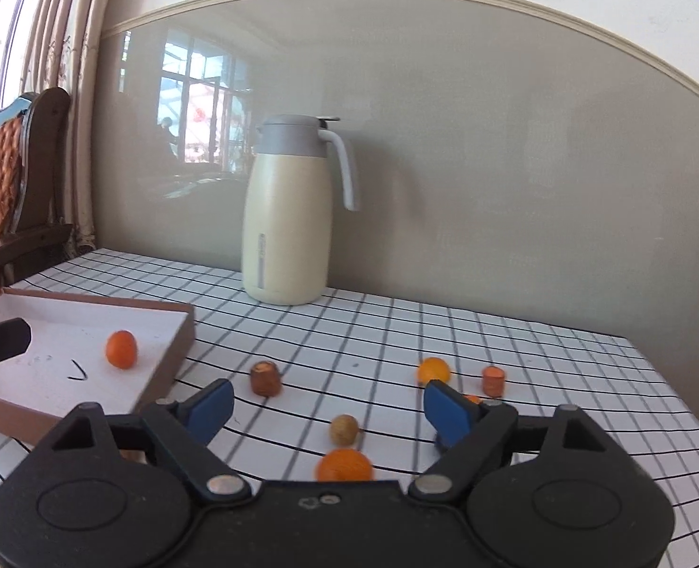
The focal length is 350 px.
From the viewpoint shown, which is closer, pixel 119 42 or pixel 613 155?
pixel 613 155

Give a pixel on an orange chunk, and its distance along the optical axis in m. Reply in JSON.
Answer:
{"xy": [493, 380], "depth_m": 0.342}

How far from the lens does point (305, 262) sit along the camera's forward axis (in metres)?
0.494

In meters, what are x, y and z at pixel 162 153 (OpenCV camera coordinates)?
(-0.382, -0.276, 0.620)

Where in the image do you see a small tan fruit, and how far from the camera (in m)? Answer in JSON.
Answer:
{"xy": [344, 430], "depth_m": 0.257}

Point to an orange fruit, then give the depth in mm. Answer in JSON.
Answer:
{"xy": [344, 465], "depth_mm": 207}

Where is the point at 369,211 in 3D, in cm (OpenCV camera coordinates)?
(3.4, -12.1, 58.1)

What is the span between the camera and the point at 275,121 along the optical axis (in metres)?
0.438

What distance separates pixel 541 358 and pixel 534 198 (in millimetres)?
262

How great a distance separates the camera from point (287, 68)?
53.1 cm

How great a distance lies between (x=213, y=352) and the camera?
370 mm

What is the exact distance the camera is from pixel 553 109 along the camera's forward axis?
0.466 metres

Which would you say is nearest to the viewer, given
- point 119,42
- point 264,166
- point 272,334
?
point 272,334

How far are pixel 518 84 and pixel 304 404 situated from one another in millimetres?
571

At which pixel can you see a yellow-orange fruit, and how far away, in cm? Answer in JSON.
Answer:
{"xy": [434, 371], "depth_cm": 34.4}

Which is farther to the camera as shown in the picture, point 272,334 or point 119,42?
point 119,42

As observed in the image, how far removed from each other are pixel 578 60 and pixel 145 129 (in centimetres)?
85.3

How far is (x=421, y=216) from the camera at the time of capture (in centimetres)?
56.8

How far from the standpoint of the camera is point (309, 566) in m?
0.037

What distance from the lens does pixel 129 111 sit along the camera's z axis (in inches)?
23.75

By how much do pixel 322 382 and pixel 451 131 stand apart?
43.1cm
